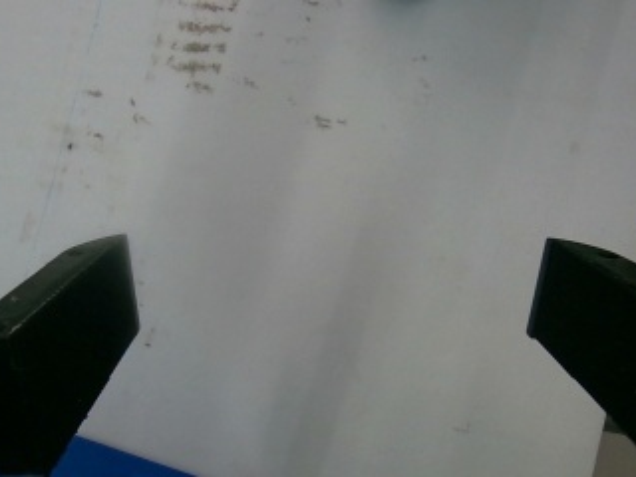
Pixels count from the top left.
Q1. Estimate how far from the lens the spot at column 605, row 116 is.
A1. Its depth is about 22 centimetres.

Q2. Quick one: depth of the spot at column 291, row 307?
A2. That's 22 centimetres.

Q3. Given 50 centimetres, is the spot at column 348, row 460 nearer the camera than that? Write 1 for yes and 0 for no.
A3. 1

Q4. Give the depth of the spot at column 183, row 205 relative to the camera.
A4. I'd estimate 22 centimetres.

Q5. Tell me the distance from the viewpoint to the spot at column 293, row 257.
A5. Somewhere near 22 centimetres.

